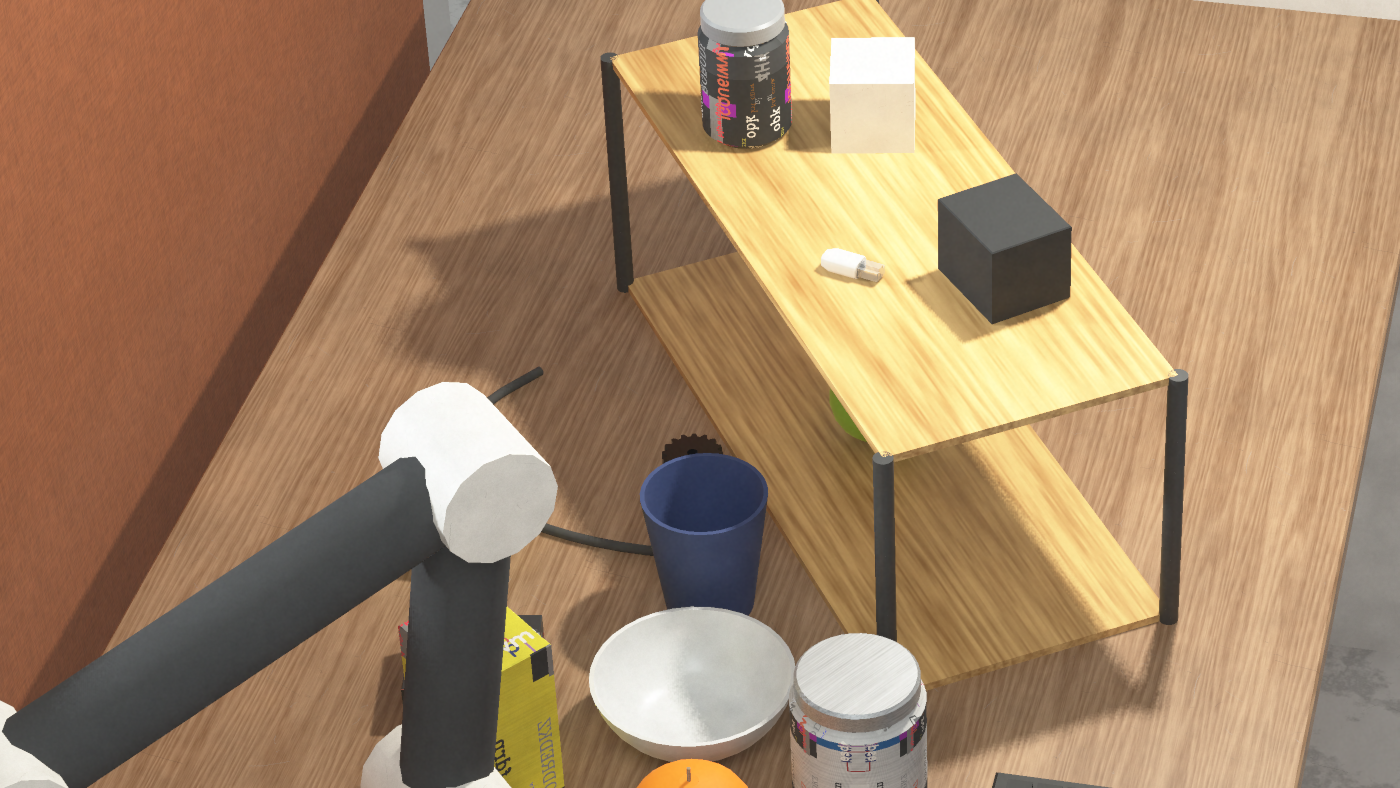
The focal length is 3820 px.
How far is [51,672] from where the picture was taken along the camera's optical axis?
2.727 metres

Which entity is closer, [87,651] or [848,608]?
[848,608]

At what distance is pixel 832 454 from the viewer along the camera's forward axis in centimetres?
269.0

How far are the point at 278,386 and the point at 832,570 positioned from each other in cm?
46.2

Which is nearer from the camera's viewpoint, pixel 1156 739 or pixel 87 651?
pixel 1156 739

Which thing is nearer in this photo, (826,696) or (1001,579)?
(826,696)

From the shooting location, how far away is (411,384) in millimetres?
2785

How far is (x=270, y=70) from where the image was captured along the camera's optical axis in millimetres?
3016

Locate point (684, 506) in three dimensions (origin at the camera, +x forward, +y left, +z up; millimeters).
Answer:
(2569, 10, -76)

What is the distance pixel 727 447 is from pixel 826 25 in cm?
31.7

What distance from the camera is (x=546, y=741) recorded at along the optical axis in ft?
7.898

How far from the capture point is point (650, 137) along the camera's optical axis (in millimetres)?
3024

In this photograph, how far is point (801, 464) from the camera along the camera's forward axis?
105.61 inches

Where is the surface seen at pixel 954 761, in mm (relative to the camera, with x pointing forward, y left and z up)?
(2448, -163, -235)

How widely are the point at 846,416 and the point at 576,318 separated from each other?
0.268 metres

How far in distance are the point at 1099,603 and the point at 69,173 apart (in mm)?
769

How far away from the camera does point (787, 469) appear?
267.9 centimetres
